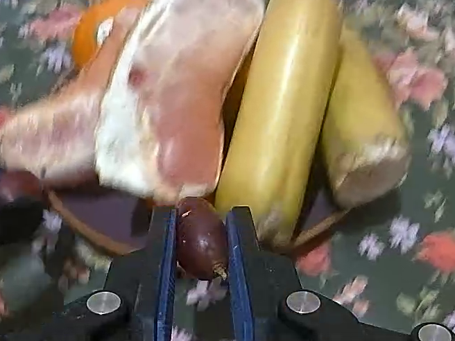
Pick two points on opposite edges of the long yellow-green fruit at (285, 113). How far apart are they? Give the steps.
Physical size ≈ 3.2 cm
Edge pixels: (242, 102), (321, 123)
Size in pixels = √((321 − 242)² + (123 − 102)²) = 82 px
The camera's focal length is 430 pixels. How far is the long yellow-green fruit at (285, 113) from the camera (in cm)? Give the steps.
Depth = focal length × physical size / size in pixels = 430 × 3.2 / 82 = 16.8 cm
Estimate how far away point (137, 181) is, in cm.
16.1
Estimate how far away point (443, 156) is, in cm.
19.1
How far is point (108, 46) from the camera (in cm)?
20.7
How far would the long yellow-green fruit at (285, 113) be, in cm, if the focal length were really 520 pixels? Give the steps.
Depth = focal length × physical size / size in pixels = 520 × 3.2 / 82 = 20.3 cm
